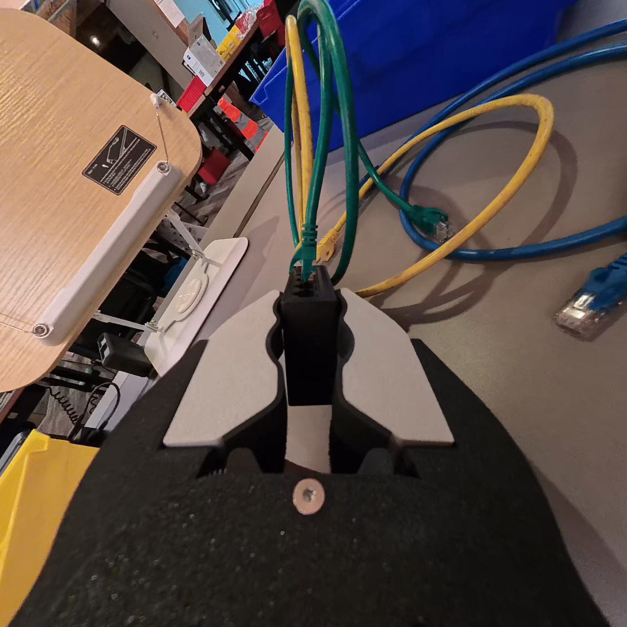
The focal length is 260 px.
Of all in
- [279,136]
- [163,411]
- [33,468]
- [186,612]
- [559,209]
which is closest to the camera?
[186,612]

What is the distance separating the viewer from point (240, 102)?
481.1 centimetres

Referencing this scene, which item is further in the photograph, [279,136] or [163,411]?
[279,136]

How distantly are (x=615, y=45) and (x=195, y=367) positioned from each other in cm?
28.5

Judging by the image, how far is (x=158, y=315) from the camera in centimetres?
49.7

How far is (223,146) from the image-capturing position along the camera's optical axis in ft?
14.586

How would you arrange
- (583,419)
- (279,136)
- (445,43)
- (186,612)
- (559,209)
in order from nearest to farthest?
1. (186,612)
2. (583,419)
3. (559,209)
4. (445,43)
5. (279,136)

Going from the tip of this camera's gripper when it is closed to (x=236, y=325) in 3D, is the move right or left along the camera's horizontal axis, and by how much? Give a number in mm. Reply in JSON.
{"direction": "left", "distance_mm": 28}

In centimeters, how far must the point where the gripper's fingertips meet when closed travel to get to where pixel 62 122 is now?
33.8

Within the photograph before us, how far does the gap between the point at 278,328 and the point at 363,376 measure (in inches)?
1.49

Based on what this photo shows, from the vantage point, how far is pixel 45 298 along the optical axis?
25.2cm

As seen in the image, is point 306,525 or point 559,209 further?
point 559,209

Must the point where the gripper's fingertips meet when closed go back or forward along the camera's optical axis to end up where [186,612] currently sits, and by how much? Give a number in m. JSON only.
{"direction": "back", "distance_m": 0.106}

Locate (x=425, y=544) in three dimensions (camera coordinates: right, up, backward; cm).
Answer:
(1.8, -3.8, -4.3)

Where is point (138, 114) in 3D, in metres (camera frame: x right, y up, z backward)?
(-0.191, 0.217, -0.287)

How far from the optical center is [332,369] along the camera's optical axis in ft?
0.387

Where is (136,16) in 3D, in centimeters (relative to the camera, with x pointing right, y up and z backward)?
(-320.3, 538.4, -477.3)

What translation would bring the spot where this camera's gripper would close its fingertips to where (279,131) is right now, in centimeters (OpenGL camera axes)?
(-7.3, 38.1, -42.3)

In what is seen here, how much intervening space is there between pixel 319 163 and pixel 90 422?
1.839ft

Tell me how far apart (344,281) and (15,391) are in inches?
88.84

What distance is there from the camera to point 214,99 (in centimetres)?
223.5

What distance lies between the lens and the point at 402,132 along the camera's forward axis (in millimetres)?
267

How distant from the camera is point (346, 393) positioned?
0.241ft

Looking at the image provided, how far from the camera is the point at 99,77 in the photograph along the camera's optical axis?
28.0 centimetres

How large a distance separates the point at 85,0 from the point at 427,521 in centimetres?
829.4

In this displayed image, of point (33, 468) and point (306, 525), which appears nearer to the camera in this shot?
point (306, 525)

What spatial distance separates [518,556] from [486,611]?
1.0 cm
